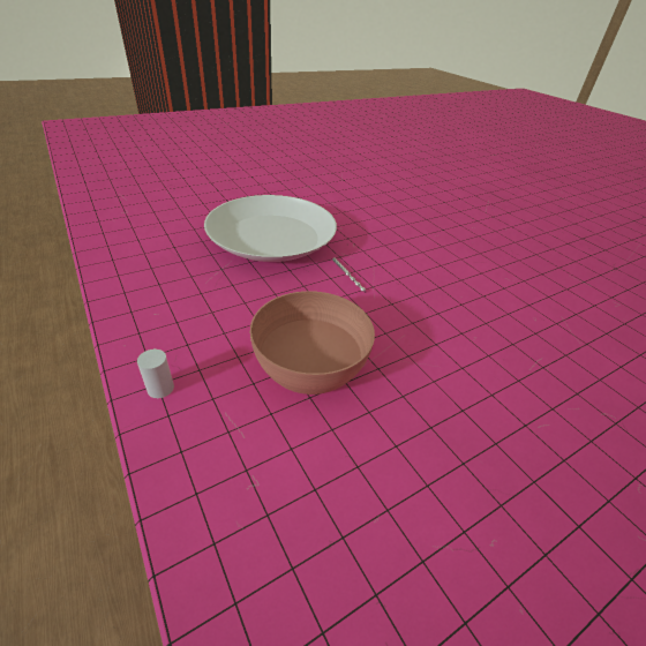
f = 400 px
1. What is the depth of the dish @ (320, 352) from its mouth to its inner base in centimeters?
2.2
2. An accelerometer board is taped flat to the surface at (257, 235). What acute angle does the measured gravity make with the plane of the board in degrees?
90
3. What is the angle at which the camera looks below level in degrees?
41
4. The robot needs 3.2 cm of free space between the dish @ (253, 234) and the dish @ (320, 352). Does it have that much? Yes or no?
yes
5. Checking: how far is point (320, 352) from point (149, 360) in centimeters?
10.7
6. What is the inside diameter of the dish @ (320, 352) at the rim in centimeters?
7.8
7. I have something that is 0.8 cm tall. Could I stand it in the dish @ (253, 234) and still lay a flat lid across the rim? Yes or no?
yes
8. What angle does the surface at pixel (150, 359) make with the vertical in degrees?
90
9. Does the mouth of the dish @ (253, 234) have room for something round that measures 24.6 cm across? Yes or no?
no
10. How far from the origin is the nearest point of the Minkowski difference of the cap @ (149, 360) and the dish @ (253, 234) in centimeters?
12.7
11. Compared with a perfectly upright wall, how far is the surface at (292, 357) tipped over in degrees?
90
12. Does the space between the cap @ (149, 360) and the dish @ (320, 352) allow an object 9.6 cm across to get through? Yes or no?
no
